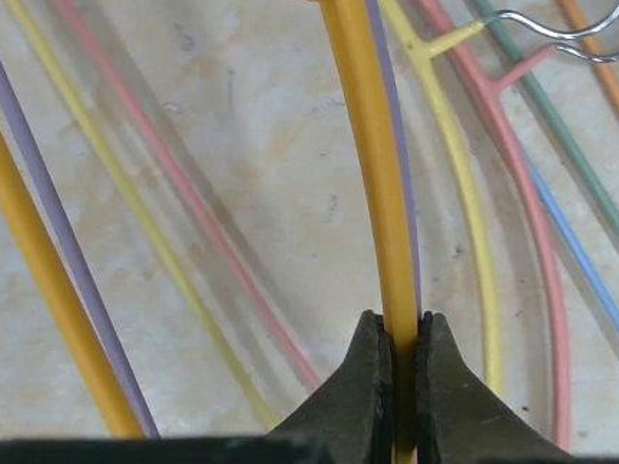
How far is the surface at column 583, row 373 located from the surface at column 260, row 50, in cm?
approximately 18.7 centimetres

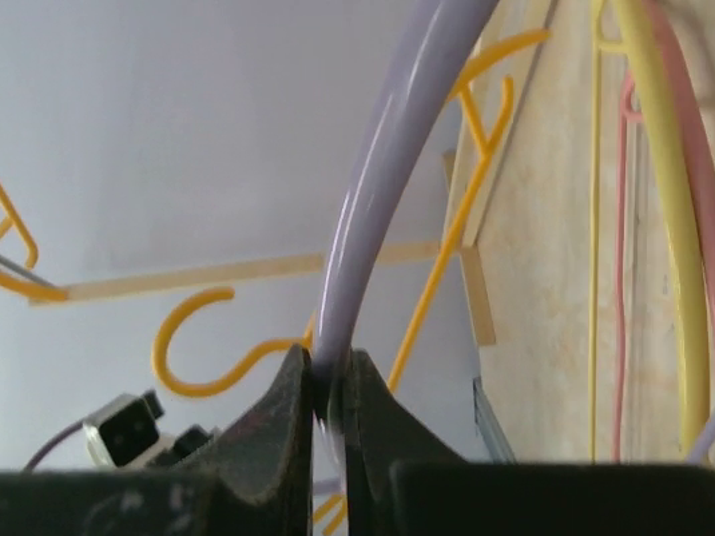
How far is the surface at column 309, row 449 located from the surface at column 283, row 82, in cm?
approximately 75.5 centimetres

